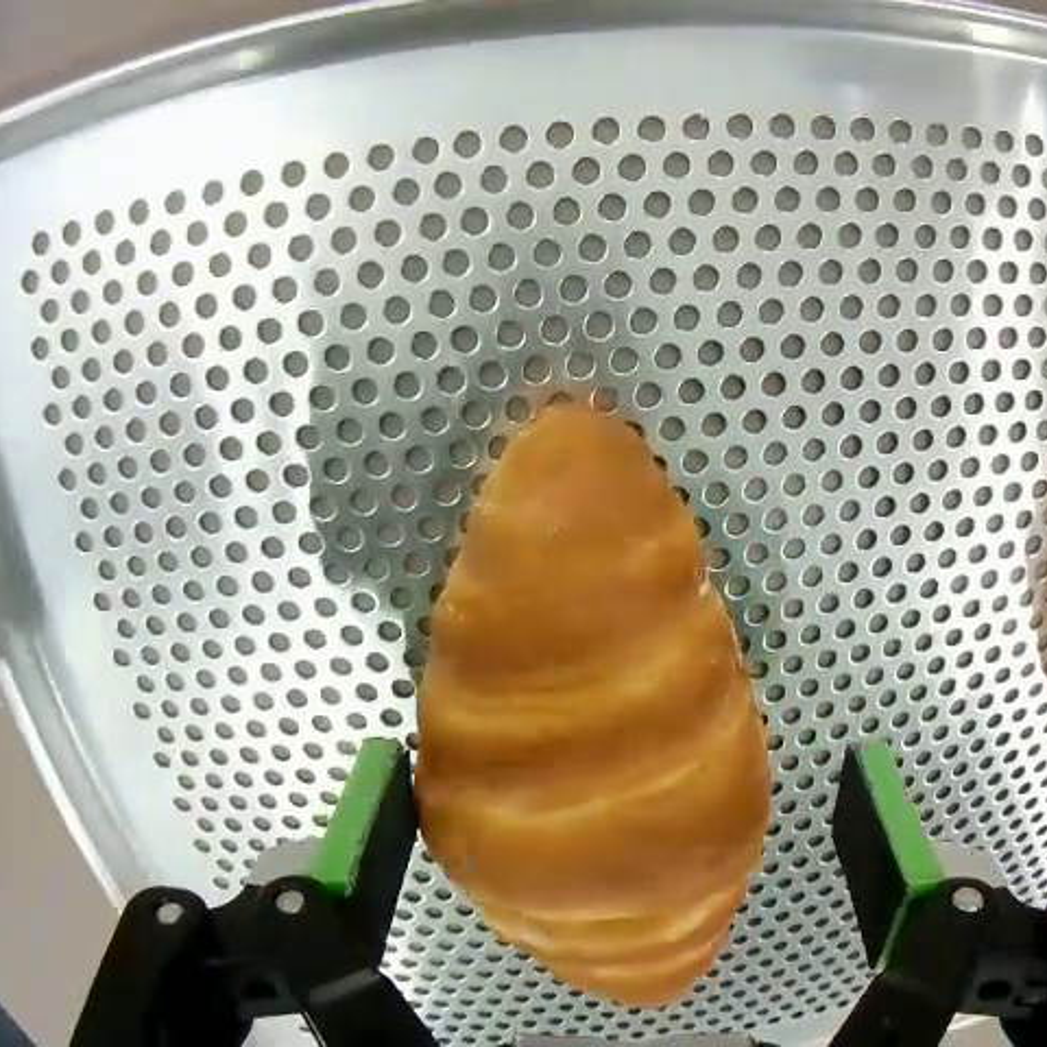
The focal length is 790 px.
For someone facing the lens head-on, which arm, right or left, would have to reach across their body to touch the tray @ (893,262)?

Right

If the camera rolled a half turn around its lens axis, which side of the image would the tray @ (893,262) be on, right or left?

Left

